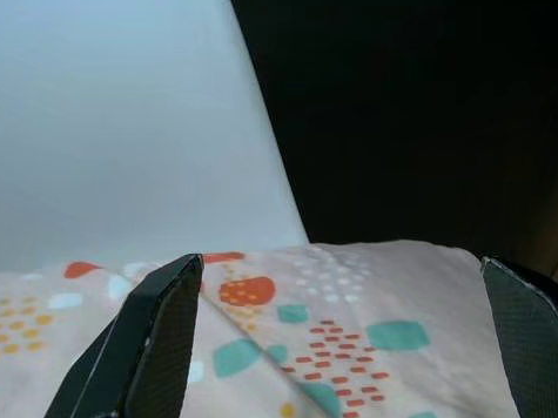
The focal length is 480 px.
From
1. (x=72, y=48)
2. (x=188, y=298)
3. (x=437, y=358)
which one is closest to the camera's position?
(x=188, y=298)

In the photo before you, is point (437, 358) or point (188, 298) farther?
point (437, 358)

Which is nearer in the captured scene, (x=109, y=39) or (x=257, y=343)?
(x=257, y=343)

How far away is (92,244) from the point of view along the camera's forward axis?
1.279 feet

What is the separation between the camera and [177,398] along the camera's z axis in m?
0.090

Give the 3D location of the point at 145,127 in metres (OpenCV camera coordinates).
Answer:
(-0.101, -0.062, 0.367)

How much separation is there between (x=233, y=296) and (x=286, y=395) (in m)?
0.080

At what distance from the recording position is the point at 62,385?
72 millimetres

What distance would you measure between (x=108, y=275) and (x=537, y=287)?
274 mm

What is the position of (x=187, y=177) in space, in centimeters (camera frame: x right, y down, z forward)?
(-7.3, -2.5, 38.6)

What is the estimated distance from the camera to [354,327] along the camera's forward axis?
0.889 feet

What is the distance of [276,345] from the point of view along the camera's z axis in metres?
0.252

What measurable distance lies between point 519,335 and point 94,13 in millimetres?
341

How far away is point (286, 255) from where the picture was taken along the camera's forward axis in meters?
0.344

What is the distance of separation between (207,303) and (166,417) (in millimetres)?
193

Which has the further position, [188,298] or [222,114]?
[222,114]

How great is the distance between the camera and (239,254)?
342mm

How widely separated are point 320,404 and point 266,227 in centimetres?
20.3

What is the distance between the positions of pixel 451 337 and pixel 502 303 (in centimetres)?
17.6

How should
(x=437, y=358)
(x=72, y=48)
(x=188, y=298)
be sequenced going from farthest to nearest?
(x=72, y=48)
(x=437, y=358)
(x=188, y=298)

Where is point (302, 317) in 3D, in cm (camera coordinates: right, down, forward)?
(1.4, 6.3, 27.5)

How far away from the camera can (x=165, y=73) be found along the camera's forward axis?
1.167 ft

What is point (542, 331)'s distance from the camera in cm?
8.2
